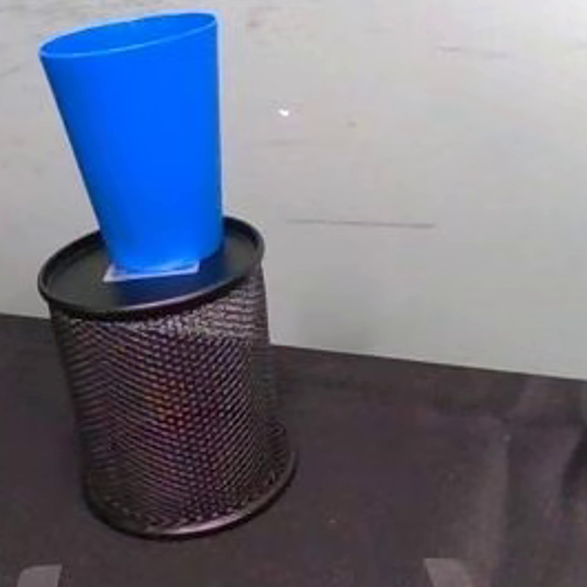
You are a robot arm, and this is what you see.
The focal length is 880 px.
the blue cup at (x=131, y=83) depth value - 0.276 meters
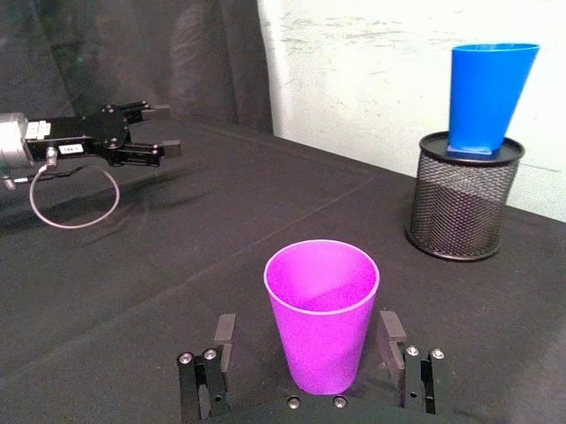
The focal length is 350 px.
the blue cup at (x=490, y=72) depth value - 0.263 meters
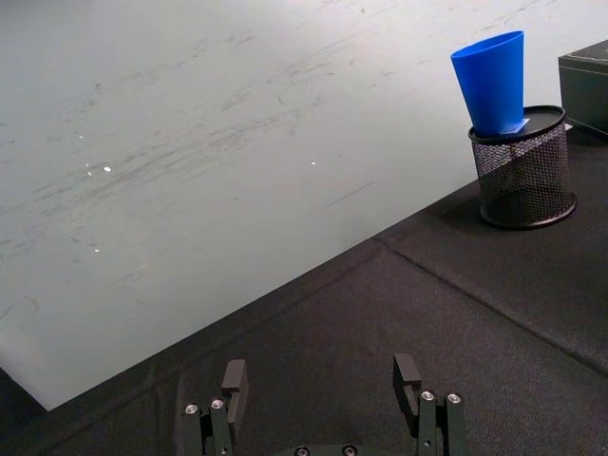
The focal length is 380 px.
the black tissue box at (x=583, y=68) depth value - 0.462 meters
